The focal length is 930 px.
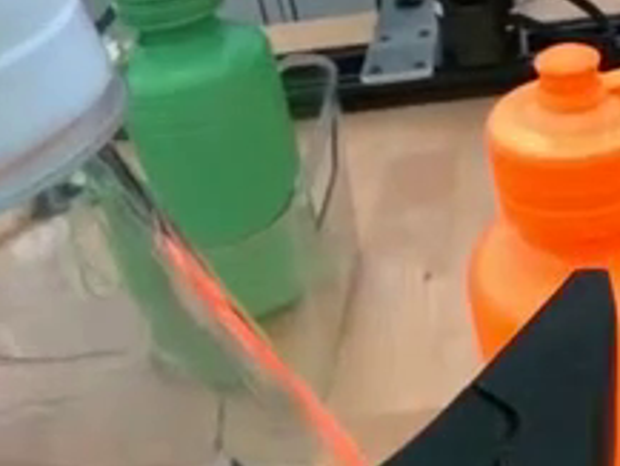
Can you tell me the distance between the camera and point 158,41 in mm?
418

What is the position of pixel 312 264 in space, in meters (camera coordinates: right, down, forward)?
(0.004, 0.015, 0.487)

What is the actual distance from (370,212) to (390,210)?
0.038 ft

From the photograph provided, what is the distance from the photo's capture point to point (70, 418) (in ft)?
0.310

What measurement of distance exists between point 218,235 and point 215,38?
0.093 m

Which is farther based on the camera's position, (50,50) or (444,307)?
(444,307)

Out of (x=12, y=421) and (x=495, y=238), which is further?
(x=495, y=238)

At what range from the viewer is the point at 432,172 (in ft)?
1.851

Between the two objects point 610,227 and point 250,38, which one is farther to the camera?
point 250,38

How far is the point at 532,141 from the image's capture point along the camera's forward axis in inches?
9.00

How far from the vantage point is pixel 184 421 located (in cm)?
9.8

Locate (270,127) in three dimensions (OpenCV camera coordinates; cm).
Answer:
(-1.6, -4.9, 44.1)

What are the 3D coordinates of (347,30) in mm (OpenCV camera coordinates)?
(30, -162, 745)

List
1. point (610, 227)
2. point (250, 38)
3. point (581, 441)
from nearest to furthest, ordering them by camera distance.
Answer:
1. point (581, 441)
2. point (610, 227)
3. point (250, 38)

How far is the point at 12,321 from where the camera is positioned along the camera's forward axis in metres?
0.088

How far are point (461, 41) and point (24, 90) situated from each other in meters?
0.577

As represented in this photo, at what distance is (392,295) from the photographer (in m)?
0.481

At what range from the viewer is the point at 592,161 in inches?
8.72

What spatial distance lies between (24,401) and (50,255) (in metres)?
0.015

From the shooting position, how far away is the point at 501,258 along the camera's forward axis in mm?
258

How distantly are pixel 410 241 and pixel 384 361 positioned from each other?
92 millimetres

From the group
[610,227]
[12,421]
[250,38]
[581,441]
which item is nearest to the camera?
[581,441]
